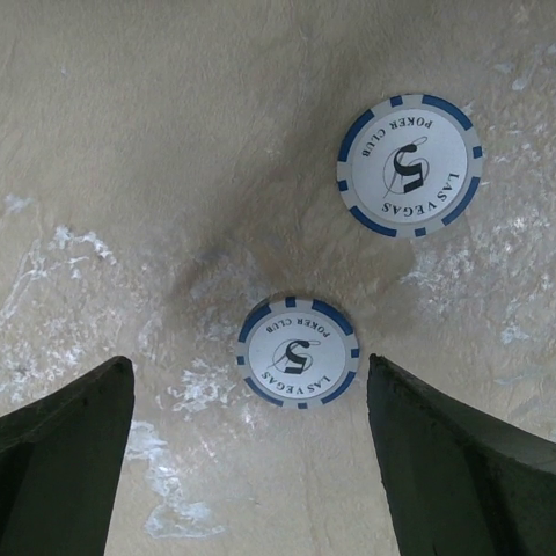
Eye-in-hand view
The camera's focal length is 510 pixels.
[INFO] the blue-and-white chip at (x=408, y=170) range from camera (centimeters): 14
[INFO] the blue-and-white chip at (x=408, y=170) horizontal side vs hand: right
